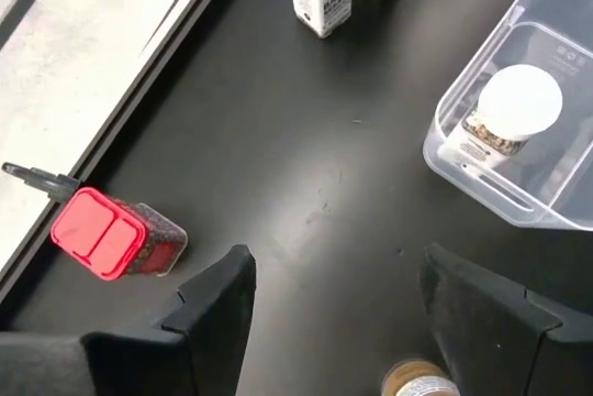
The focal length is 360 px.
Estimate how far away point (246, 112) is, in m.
0.365
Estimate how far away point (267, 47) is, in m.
0.376
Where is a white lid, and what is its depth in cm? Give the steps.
Pixel: (521, 100)
Edges: (505, 69), (533, 133)
Size in the image = √((533 - 505)² + (133 - 69)²) = 70 px
True size ≈ 4.4 cm
Distance = focal length · true size / size in the image = 360 · 4.4 / 70 = 22.6 cm
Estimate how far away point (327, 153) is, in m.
0.349
